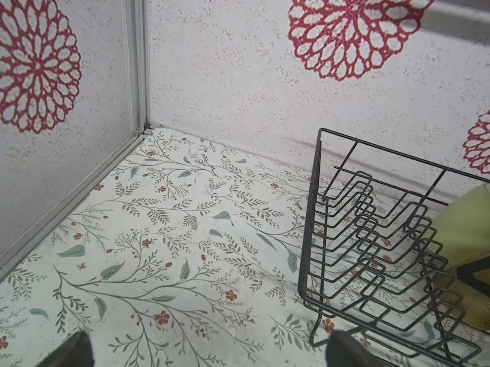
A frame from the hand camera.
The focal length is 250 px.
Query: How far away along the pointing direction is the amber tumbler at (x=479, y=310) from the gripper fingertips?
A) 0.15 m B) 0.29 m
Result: A) 0.15 m
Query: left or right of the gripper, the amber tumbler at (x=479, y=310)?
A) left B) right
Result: B) right
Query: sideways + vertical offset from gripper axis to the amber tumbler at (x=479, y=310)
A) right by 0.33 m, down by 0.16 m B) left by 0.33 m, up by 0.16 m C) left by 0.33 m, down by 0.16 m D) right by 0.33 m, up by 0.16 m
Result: A) right by 0.33 m, down by 0.16 m
